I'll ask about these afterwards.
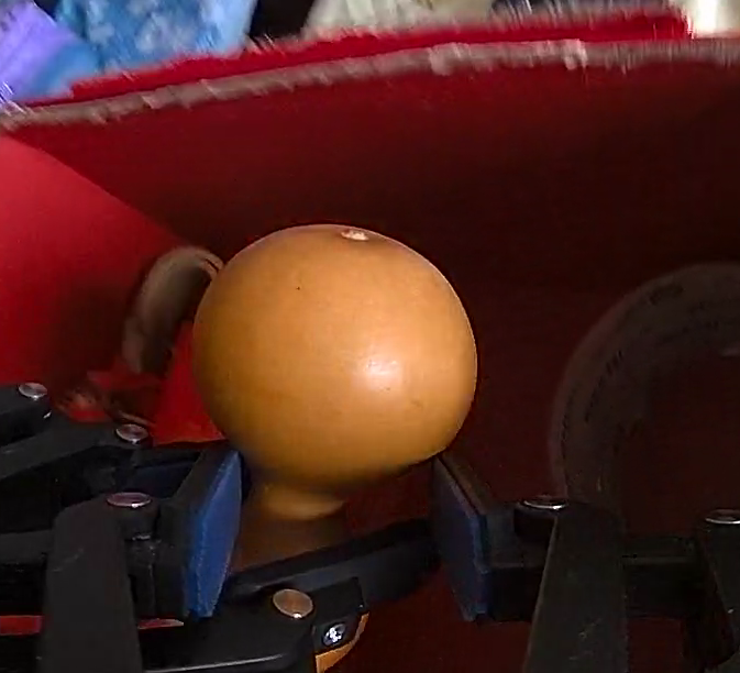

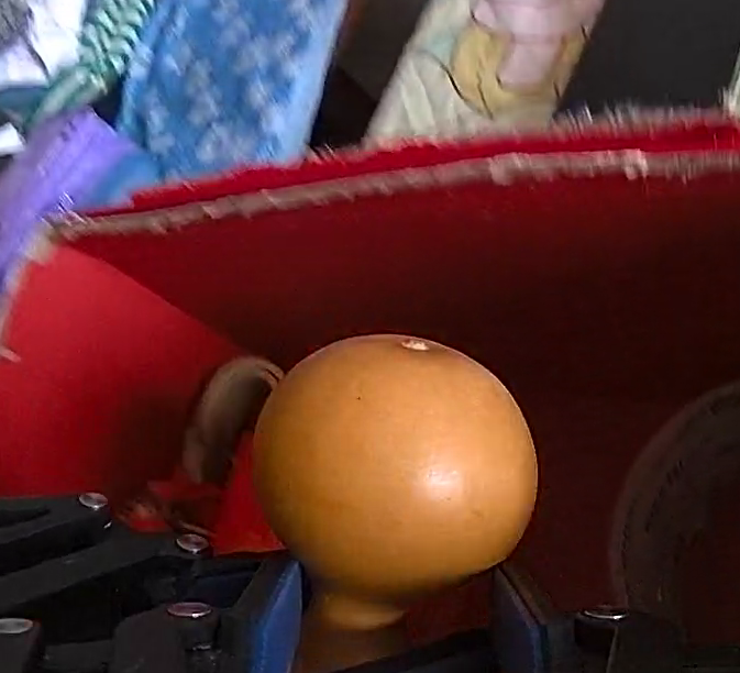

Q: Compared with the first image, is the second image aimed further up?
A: yes
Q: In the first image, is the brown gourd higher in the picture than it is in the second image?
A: yes
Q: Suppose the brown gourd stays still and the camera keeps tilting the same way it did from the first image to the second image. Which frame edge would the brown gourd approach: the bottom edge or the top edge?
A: the bottom edge
